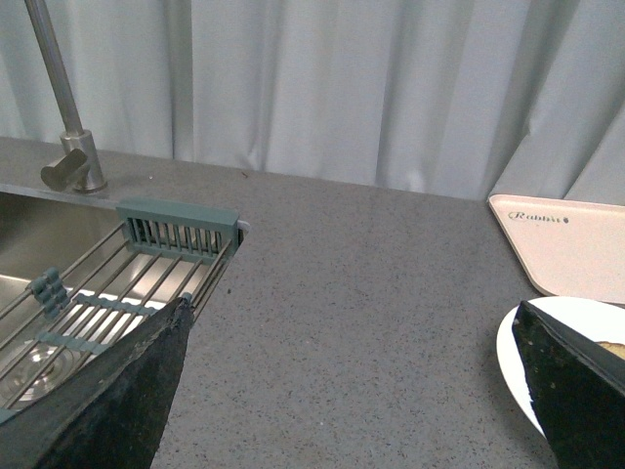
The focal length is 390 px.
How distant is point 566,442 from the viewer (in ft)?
0.262

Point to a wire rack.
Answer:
(107, 293)

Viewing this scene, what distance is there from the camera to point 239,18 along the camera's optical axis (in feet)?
1.903

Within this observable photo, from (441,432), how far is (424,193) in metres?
0.458

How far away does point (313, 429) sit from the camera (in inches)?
12.51

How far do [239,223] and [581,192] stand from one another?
0.581 meters

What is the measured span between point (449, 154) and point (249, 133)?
0.345 meters

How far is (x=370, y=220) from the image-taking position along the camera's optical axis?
2.011 feet

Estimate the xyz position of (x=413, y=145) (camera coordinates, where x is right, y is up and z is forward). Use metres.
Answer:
(0.168, 0.157, 0.645)

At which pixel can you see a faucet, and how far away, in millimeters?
(64, 107), 554 millimeters

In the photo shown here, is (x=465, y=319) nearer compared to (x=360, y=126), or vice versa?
(x=465, y=319)

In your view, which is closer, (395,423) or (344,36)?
(395,423)

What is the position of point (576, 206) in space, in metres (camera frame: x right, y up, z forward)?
(0.463, 0.058, 0.675)

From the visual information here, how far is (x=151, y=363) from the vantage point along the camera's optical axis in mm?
78

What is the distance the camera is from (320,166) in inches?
27.28

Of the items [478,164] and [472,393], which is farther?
[478,164]

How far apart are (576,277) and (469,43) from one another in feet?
1.162

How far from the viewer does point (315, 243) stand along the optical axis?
0.547 metres

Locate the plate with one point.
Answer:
[507,344]

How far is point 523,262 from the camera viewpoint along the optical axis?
1.706 feet
